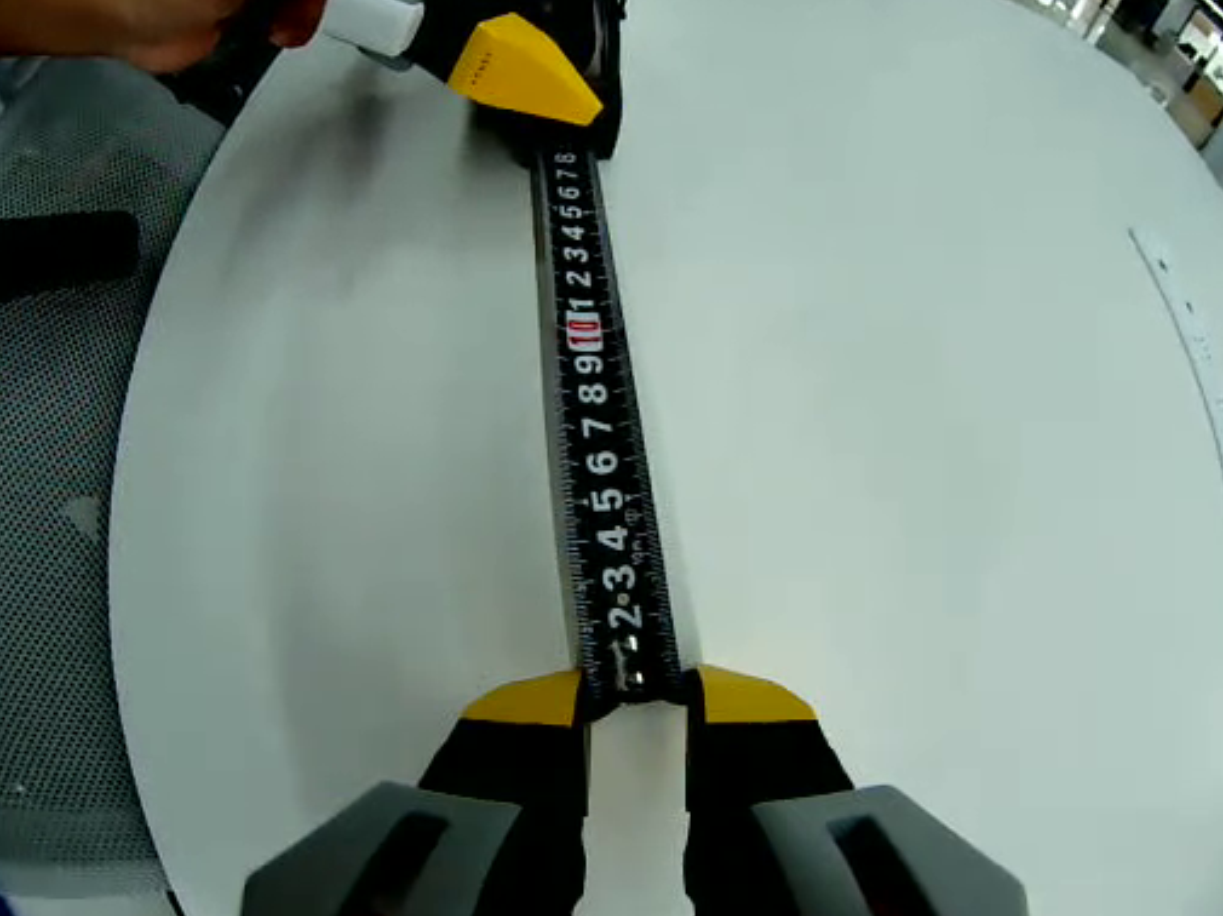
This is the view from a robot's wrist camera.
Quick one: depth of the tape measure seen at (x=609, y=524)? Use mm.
It's roughly 121 mm from the lens.
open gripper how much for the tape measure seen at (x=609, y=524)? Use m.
0.024 m
